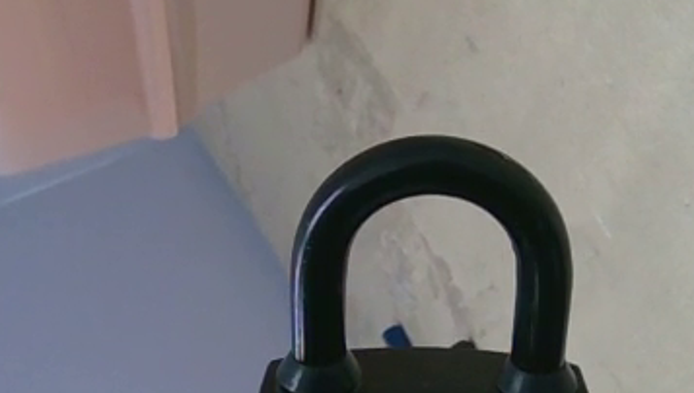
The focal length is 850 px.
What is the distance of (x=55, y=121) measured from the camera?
47.9 centimetres

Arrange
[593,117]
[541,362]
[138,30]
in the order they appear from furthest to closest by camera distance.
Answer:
1. [138,30]
2. [593,117]
3. [541,362]

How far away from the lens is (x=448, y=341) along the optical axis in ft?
1.933

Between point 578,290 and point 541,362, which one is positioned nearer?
point 541,362

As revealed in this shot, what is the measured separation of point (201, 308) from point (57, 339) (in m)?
0.137

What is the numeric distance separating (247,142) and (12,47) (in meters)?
0.375

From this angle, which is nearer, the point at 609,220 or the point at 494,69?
the point at 609,220

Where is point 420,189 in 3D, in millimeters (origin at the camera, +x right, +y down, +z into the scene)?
(11, -1, 121)

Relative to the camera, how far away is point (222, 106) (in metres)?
0.806

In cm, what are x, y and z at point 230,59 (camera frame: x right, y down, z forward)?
(-6.7, -8.0, 52.0)

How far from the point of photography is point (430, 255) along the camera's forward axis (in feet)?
1.809

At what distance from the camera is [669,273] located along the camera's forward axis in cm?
35.0

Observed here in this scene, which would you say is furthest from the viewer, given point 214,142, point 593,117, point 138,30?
point 214,142

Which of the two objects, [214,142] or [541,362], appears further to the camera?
[214,142]

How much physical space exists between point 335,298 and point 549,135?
0.279 metres

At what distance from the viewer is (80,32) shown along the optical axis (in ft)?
1.443

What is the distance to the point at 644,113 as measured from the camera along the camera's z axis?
0.327 metres

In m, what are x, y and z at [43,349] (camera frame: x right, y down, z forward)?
(-0.288, 0.148, 0.831)

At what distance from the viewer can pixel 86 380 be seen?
81.9 centimetres

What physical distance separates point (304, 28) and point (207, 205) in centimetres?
40.9

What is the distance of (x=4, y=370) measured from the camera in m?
0.817

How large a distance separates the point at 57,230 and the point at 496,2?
0.641 metres

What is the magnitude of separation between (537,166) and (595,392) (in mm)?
135
